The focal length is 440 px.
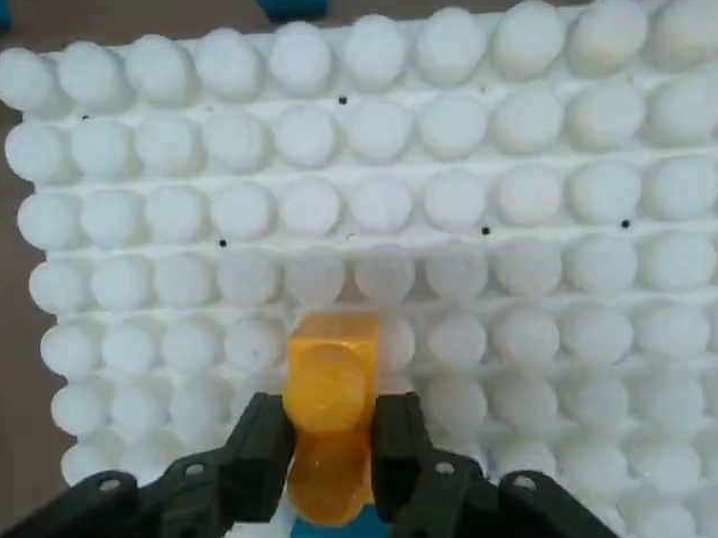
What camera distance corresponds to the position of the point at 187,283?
8.09 inches

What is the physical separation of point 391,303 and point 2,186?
0.738 feet

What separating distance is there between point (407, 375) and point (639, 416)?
10.8 cm

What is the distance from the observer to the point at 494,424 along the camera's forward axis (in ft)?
0.686

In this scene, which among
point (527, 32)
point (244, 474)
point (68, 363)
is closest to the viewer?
point (244, 474)

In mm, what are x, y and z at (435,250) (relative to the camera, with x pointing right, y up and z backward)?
(34, 8, -196)

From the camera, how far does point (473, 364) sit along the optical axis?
0.199m

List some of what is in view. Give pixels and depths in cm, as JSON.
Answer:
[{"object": "yellow block", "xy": [329, 421], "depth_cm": 12.4}, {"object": "white baseplate", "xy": [508, 283], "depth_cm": 19.1}]

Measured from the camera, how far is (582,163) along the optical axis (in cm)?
18.9

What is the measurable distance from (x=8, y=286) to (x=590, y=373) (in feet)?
1.030

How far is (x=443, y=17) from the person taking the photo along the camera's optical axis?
178mm

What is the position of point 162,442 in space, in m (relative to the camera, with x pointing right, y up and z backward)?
(-0.101, -0.090, -0.225)

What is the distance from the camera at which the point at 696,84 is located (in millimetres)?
174

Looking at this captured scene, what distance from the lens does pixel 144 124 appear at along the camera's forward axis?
0.196 metres

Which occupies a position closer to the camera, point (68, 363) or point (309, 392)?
point (309, 392)

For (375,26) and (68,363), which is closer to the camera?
(375,26)

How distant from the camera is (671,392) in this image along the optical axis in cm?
19.3

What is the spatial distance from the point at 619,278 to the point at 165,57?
216mm
